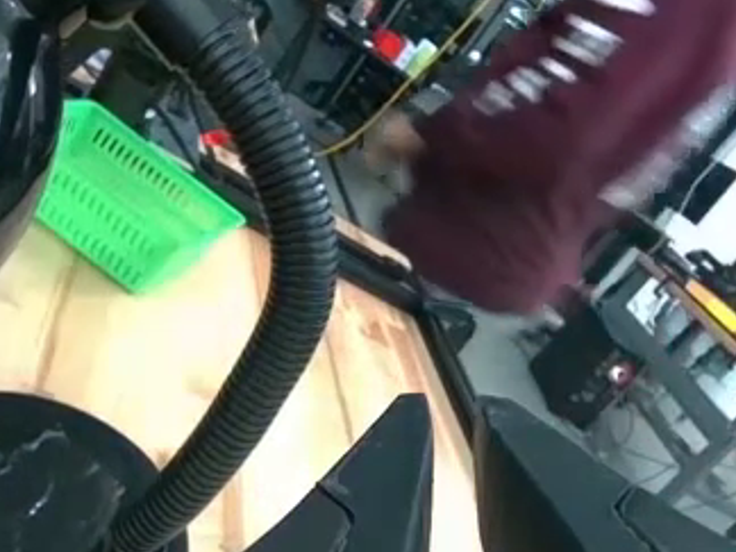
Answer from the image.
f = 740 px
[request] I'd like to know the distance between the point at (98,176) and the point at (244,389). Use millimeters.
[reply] 390 millimeters
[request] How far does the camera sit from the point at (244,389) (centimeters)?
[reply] 24.4 centimeters
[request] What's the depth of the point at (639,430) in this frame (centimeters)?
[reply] 363.9 centimeters
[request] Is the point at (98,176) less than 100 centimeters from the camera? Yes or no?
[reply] Yes
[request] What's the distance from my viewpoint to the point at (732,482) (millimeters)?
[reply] 3539 millimeters
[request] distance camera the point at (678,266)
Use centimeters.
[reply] 377.6 centimeters
